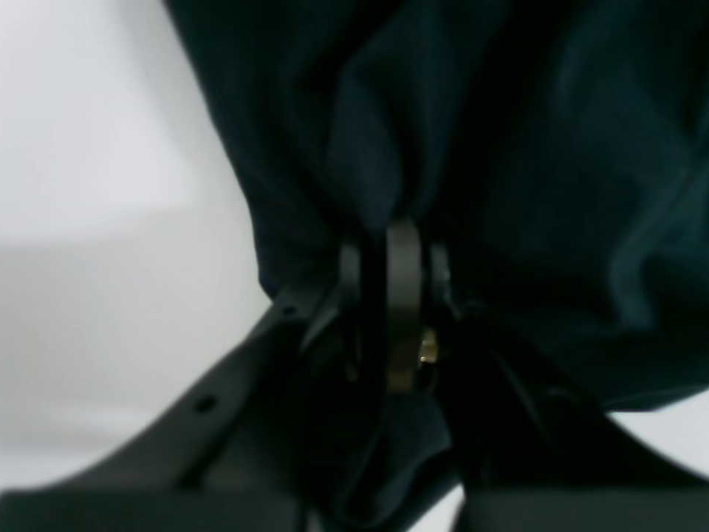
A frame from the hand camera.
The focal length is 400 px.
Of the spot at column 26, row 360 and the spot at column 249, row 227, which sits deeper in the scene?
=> Looks like the spot at column 26, row 360.
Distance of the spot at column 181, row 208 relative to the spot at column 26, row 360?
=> Around 4.0 inches, point to point.
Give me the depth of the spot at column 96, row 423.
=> Around 7.1 inches.
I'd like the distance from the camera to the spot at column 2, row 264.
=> Looks like 6.7 inches.
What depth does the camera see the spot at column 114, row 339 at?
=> It's about 6.7 inches away.
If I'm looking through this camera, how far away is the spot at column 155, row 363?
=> Roughly 6.7 inches from the viewpoint.
